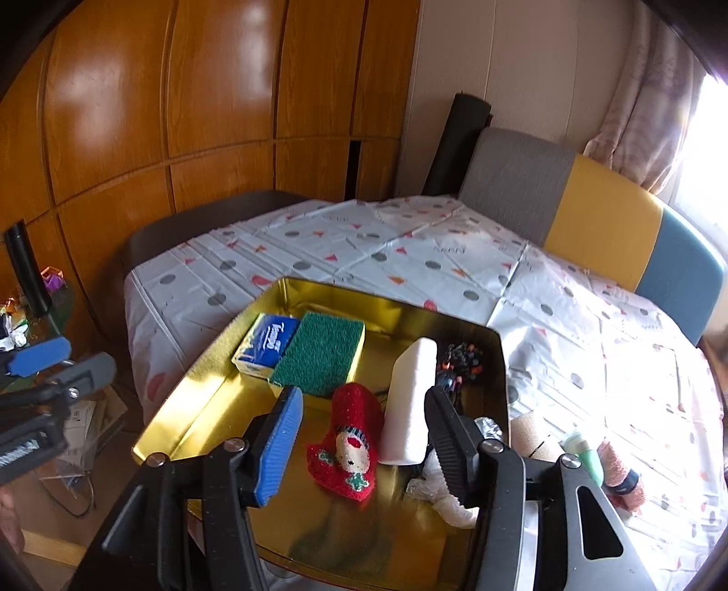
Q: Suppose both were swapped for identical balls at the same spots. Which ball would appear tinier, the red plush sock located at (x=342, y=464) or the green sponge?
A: The green sponge
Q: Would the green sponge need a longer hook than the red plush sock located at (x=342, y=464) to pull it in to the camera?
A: Yes
